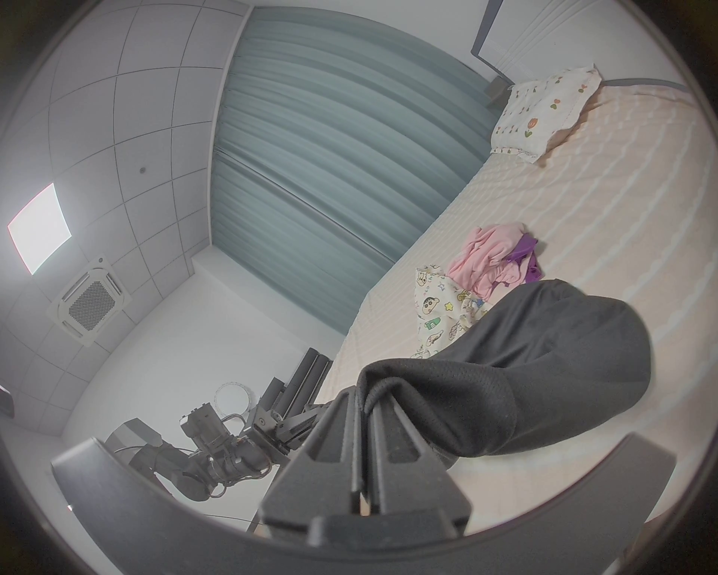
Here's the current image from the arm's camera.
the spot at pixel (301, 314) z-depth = 3.0 m.
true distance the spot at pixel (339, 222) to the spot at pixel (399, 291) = 1.1 m.
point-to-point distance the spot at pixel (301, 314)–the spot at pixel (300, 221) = 1.5 m.
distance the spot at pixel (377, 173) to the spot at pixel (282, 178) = 1.0 m.
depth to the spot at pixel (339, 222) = 1.9 m.
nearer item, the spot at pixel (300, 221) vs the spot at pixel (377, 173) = The spot at pixel (377, 173).
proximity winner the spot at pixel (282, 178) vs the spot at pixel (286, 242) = The spot at pixel (282, 178).
